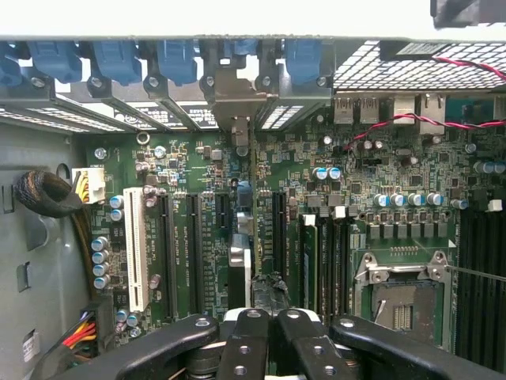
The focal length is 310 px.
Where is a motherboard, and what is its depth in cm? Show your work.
Pixel: (352, 229)
Edge pixels: (92, 223), (459, 230)
Size in the image = √((459 - 92)² + (230 - 223)²) = 367 px
Physical size ≈ 27.4 cm
Distance = focal length × physical size / size in the image = 310 × 27.4 / 367 = 23.1 cm
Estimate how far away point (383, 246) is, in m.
0.234
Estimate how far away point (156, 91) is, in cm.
11.3
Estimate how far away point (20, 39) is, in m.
0.072
